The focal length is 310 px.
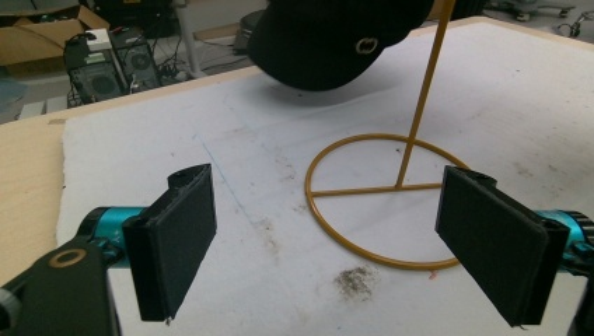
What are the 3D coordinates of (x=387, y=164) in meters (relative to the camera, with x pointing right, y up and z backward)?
(0.089, 0.004, -0.301)

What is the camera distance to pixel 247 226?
0.25 metres

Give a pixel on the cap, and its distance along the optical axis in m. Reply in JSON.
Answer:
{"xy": [336, 35], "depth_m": 0.324}

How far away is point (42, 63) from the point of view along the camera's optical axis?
2004 millimetres

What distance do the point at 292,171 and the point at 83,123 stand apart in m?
0.27

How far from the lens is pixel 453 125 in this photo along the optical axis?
353 millimetres

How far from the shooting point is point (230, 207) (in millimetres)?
261

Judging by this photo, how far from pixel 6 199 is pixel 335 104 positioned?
36.3cm

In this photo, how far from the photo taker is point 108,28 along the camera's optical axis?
2239 mm

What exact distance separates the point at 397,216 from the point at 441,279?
0.06 metres

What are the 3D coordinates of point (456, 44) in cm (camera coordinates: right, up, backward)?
(29.1, 22.8, -55.3)

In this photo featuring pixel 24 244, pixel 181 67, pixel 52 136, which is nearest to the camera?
pixel 24 244

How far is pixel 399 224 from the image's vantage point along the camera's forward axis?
24.6cm

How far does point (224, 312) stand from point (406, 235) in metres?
0.14

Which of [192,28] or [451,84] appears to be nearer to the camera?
[451,84]

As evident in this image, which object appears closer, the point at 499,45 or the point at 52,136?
the point at 52,136

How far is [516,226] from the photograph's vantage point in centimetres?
6.8

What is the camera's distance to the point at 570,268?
69 mm
